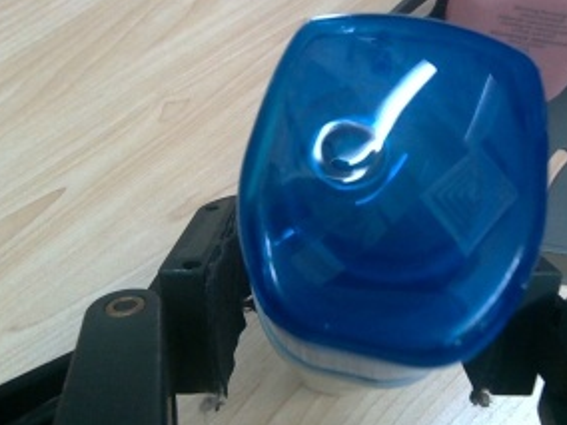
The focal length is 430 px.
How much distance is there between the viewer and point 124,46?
276 millimetres

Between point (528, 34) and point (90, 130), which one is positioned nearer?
point (528, 34)

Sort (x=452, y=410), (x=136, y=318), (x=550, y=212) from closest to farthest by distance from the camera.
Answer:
1. (x=136, y=318)
2. (x=452, y=410)
3. (x=550, y=212)

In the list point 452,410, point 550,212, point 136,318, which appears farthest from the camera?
point 550,212

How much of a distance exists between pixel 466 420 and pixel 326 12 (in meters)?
0.24

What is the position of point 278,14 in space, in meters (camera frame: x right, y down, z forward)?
(-0.003, -0.126, 0.278)

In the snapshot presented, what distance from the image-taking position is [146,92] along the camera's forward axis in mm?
260

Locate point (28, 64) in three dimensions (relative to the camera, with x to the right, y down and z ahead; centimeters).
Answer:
(-15.8, -9.2, 27.5)

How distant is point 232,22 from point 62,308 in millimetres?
194

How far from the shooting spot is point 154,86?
0.26 m

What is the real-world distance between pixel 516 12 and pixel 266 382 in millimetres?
193

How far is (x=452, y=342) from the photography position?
0.213ft

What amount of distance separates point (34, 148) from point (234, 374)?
170mm

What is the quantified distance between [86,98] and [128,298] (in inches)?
8.77

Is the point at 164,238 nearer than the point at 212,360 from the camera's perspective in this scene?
No

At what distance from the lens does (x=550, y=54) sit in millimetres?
195

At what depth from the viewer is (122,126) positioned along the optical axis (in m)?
0.25

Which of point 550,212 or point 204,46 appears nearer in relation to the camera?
point 550,212

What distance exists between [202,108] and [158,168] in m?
0.04

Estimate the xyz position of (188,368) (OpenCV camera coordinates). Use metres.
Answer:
(-0.018, 0.029, 0.081)

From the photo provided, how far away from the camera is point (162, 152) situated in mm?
243

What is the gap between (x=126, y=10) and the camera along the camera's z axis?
0.29m

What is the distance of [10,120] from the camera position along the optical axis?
259 mm
